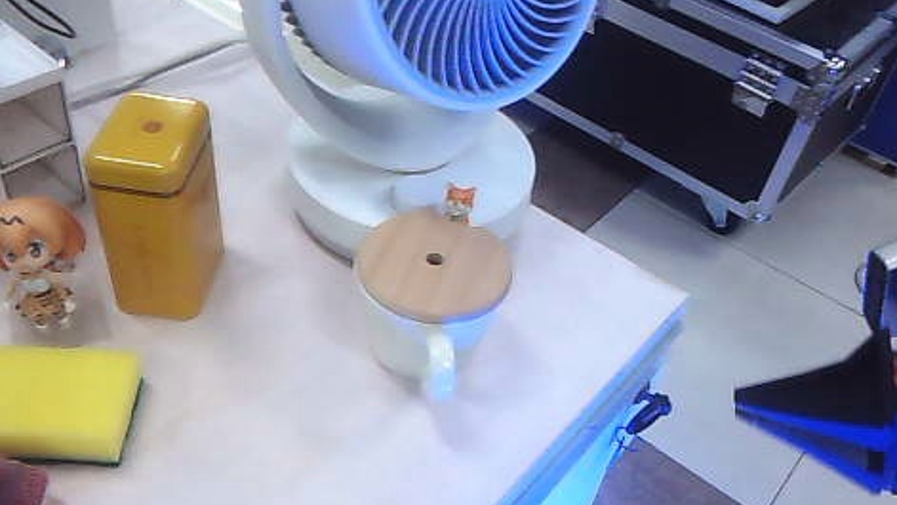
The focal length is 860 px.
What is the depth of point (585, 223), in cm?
192.5
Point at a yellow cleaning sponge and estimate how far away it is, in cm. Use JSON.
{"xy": [27, 403], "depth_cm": 51.9}
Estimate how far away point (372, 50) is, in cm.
52.4
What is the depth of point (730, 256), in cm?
189.9
